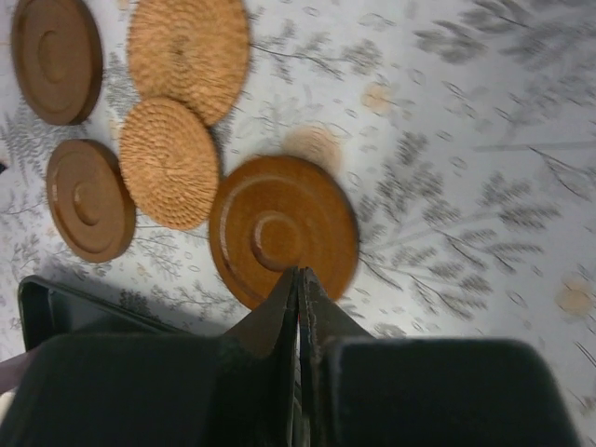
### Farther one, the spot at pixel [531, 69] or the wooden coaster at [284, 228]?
The wooden coaster at [284, 228]

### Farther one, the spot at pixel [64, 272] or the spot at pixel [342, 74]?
The spot at pixel [64, 272]

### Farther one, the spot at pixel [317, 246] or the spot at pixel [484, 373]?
The spot at pixel [317, 246]

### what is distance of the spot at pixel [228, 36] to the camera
0.225 m

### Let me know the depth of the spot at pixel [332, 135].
0.213 m

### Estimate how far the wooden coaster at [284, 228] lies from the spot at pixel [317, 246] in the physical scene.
0.026 m

